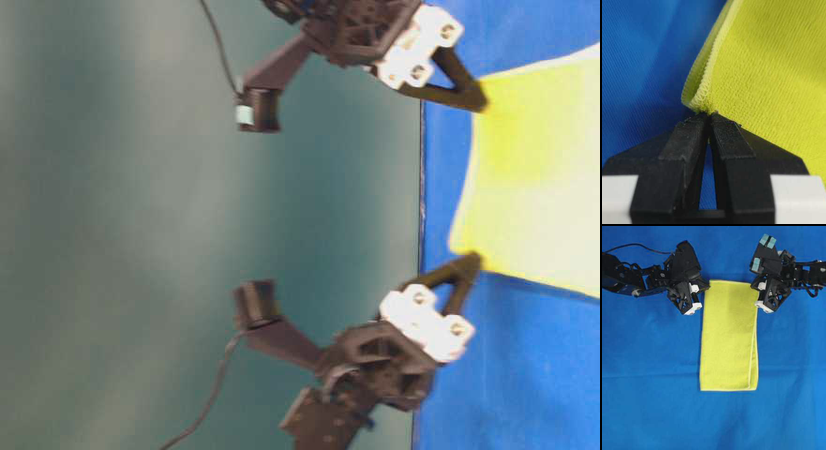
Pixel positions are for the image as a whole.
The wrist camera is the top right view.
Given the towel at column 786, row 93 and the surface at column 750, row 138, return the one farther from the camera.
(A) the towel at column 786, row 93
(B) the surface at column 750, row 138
A
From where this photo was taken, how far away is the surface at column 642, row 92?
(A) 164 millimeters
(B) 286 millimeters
A
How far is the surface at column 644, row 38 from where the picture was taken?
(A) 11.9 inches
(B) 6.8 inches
B
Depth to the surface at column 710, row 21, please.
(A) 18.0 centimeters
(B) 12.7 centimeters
A
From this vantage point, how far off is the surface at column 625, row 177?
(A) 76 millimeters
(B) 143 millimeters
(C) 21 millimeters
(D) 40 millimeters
A
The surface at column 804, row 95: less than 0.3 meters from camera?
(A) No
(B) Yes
B
